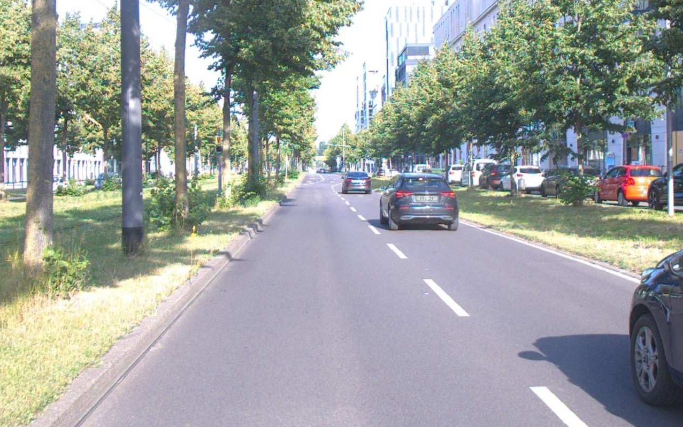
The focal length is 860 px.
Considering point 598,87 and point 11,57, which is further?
point 11,57

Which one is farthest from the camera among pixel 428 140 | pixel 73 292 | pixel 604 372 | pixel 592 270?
pixel 428 140

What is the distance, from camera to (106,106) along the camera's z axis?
54.8 m

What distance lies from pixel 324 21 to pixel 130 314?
19.8 meters

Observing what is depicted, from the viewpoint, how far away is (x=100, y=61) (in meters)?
46.7

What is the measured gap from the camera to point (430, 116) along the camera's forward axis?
49490 millimetres

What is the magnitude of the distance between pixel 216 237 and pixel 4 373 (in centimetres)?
1103

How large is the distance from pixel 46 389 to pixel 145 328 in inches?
90.2

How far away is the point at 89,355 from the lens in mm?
6271

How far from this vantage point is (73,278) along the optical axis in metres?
8.83

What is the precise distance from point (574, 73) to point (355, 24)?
307 inches

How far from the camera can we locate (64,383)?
5497 mm

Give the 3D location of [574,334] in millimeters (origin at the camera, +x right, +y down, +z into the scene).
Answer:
(2197, 1088, 8255)

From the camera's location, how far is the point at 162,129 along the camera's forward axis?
251 feet

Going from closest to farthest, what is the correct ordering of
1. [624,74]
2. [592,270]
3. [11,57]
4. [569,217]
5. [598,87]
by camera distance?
[592,270]
[569,217]
[624,74]
[598,87]
[11,57]

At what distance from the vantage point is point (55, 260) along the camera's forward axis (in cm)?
883

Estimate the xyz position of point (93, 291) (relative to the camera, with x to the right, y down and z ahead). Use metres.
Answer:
(-2.75, 0.82, 9.57)

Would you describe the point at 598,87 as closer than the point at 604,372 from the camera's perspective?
No

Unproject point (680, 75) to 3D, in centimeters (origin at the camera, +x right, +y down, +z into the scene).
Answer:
(790, -308, 2013)

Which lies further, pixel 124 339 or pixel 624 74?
pixel 624 74

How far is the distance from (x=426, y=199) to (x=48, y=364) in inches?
616

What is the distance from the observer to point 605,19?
2733 centimetres

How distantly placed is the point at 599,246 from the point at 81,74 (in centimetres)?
3688
